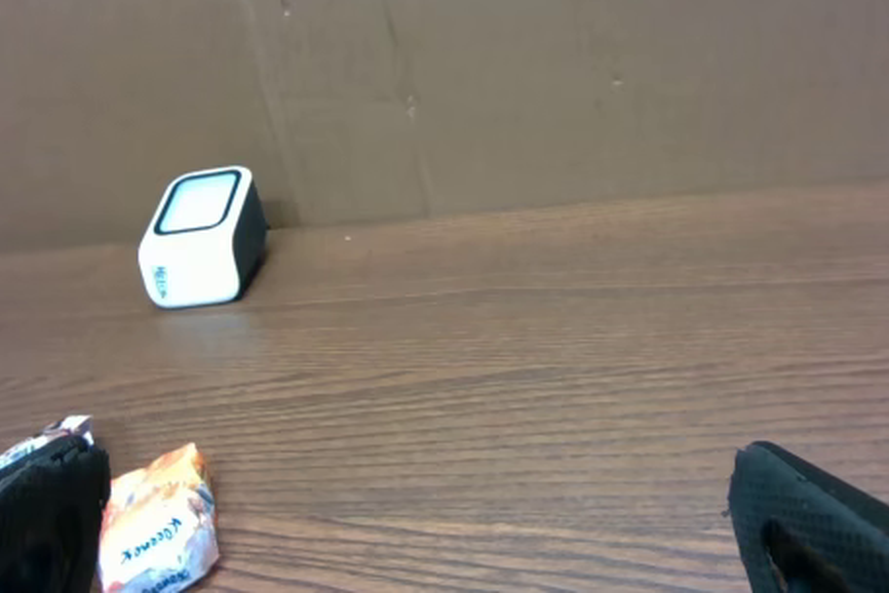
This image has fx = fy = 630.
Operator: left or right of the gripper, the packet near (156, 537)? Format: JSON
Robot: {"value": "left"}
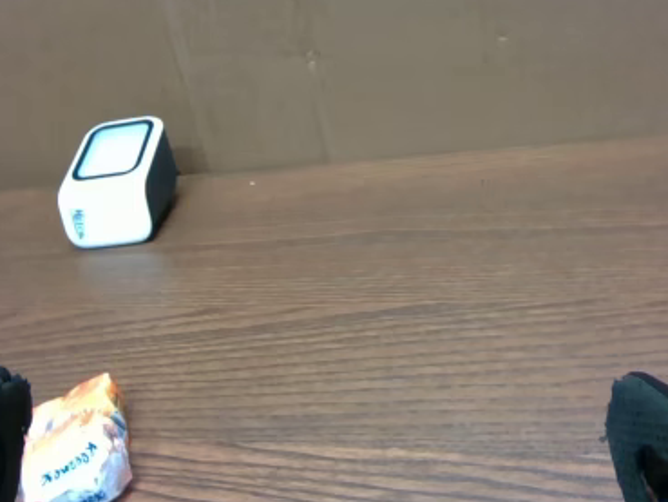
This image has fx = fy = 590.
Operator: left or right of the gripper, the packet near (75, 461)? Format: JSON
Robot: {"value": "left"}
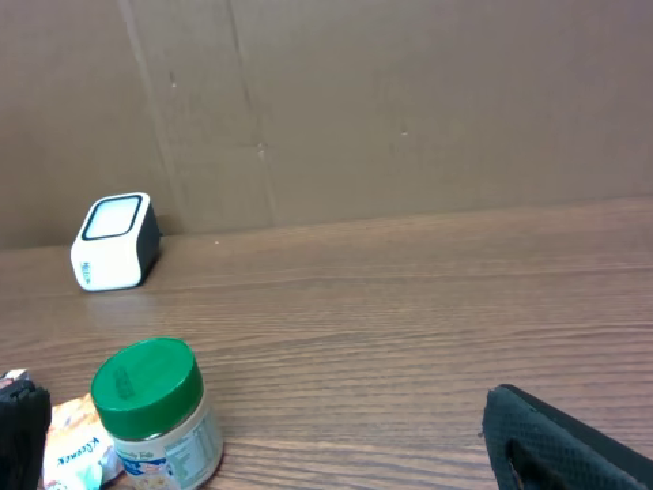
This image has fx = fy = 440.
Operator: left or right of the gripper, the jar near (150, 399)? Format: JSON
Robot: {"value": "left"}
